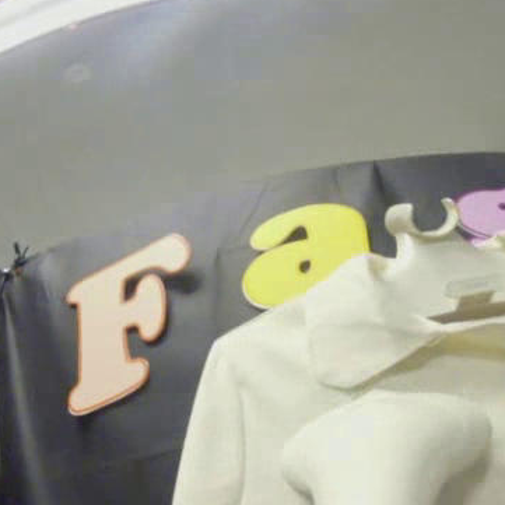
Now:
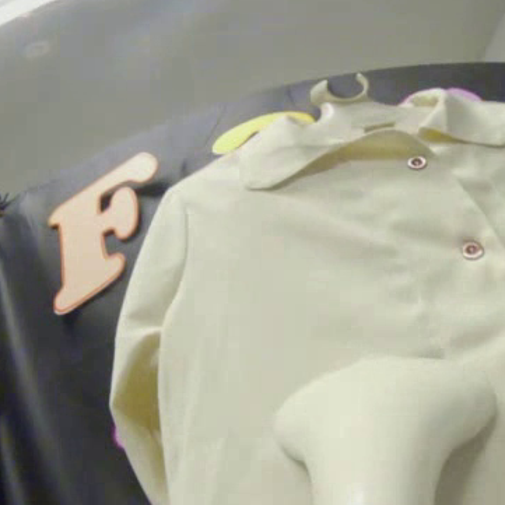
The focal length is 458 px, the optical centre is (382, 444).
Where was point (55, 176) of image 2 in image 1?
[79, 238]
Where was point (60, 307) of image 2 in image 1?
[75, 406]
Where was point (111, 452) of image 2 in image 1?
out of view
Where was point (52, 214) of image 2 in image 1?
[72, 289]
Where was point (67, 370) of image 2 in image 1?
[81, 476]
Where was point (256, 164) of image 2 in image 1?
[329, 331]
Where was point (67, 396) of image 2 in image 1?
[80, 504]
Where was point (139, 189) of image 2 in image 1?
[167, 280]
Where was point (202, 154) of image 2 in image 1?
[237, 246]
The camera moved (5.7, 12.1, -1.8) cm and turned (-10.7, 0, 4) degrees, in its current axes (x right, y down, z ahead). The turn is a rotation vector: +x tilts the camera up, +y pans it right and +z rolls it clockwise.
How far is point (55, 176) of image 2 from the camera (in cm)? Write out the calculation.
Same point in image 1: (79, 238)
Lens distortion: too large to triangulate
Depth ~ 66.4 cm
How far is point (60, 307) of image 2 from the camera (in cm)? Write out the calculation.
Same point in image 1: (75, 406)
Lens distortion: too large to triangulate
Depth ~ 64.0 cm
